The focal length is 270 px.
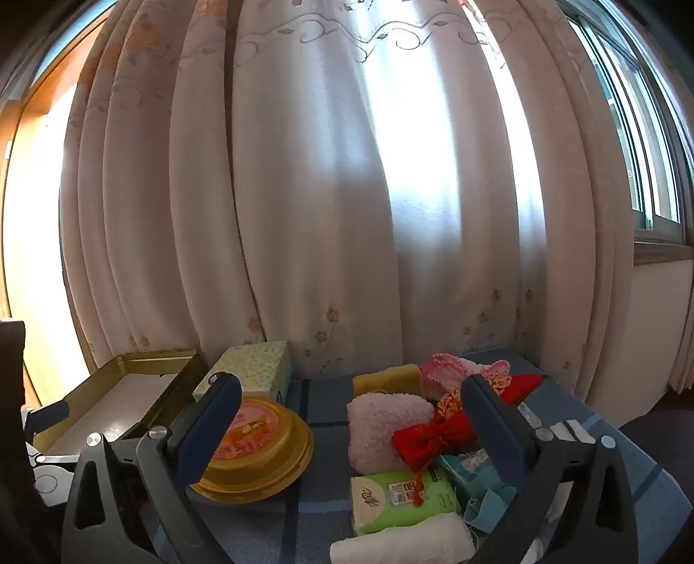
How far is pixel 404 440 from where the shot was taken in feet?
0.542

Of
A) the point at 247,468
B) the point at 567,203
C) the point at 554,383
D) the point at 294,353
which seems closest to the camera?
the point at 247,468

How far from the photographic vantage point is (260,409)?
8.24 inches

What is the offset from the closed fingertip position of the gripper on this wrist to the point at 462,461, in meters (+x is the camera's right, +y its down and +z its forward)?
(0.075, 0.073, 0.016)

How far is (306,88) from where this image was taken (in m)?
0.244

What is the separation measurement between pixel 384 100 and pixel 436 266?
9.02 inches

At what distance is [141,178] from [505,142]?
494 mm

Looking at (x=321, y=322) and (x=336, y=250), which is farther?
(x=321, y=322)

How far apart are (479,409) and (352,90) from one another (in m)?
0.340

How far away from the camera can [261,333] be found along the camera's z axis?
361 millimetres

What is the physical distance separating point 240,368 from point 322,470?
0.150 m

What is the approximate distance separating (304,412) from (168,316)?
9.52 inches

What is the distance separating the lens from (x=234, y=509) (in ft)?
0.485

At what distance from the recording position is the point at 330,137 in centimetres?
26.2

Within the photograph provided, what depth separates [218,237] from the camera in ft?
0.998

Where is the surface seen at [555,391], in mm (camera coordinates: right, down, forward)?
(240, 109, 230)

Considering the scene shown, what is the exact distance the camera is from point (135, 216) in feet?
0.879

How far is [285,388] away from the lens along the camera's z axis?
312mm

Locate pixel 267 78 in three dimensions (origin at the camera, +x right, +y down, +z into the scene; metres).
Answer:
(-0.104, -0.280, 0.242)

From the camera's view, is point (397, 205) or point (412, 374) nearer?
point (412, 374)

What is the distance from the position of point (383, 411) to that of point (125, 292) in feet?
1.268

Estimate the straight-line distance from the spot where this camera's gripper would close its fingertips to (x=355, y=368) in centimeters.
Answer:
24.2

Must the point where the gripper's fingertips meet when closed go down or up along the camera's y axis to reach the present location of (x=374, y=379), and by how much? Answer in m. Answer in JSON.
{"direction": "down", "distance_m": 0.034}

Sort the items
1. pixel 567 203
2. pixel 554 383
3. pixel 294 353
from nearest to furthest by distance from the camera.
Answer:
pixel 567 203 < pixel 554 383 < pixel 294 353

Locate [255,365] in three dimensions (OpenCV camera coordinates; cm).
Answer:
(-11.0, 7.7, 29.3)

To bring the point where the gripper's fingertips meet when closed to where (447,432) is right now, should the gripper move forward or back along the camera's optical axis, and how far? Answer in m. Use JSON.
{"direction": "forward", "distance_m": 0.031}
